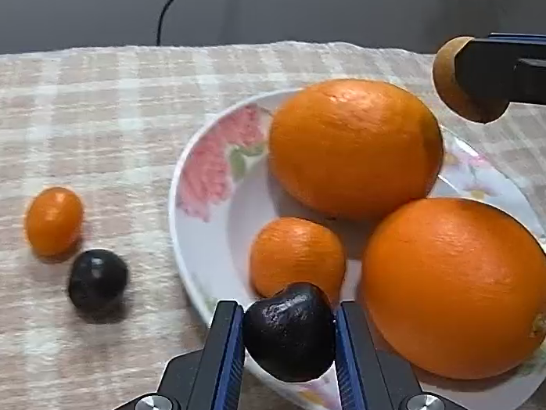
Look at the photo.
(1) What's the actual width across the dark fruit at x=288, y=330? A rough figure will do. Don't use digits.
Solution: Twenty-two millimetres.
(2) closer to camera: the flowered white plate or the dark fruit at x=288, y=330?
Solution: The dark fruit.
